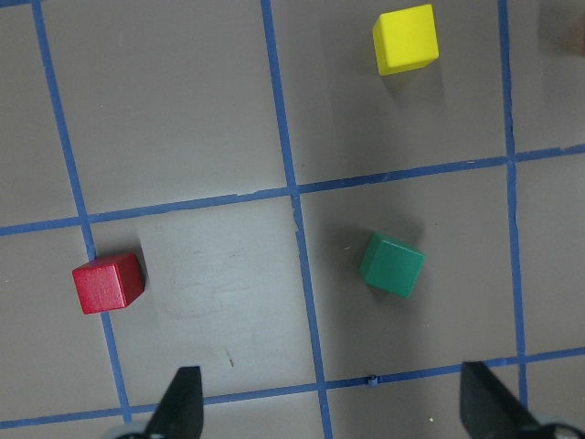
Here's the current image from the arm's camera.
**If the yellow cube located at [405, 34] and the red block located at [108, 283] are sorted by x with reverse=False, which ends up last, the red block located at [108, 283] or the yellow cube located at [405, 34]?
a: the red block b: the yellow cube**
b: the yellow cube

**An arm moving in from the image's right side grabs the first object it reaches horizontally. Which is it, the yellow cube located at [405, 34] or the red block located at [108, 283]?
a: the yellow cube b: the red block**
a: the yellow cube

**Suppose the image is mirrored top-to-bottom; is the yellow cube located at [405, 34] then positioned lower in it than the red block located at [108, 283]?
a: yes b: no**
a: yes

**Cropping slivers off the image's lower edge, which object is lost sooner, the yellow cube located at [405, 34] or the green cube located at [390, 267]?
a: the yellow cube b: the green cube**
b: the green cube

